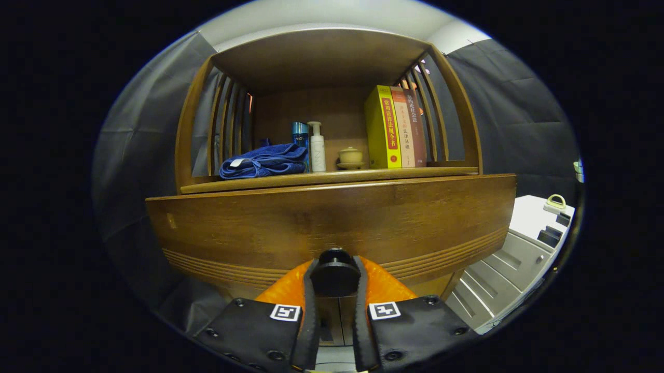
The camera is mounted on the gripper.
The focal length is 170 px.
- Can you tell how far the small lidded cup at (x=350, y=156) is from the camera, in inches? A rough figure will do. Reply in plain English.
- Looking through the camera, the small lidded cup at (x=350, y=156) is about 21 in away.
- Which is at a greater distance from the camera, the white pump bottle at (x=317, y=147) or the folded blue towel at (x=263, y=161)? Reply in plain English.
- Depth comparison of the white pump bottle at (x=317, y=147) and the folded blue towel at (x=263, y=161): the farther is the white pump bottle.
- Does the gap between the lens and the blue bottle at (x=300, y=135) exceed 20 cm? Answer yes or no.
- Yes
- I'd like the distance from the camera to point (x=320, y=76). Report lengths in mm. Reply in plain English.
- The camera sees point (x=320, y=76) at a depth of 475 mm.
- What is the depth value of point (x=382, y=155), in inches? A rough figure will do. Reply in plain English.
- The camera is separated from point (x=382, y=155) by 19 in.
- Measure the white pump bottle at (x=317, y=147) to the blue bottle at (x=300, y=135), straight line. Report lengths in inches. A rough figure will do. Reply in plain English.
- A straight line from the white pump bottle at (x=317, y=147) to the blue bottle at (x=300, y=135) would be 3 in long.
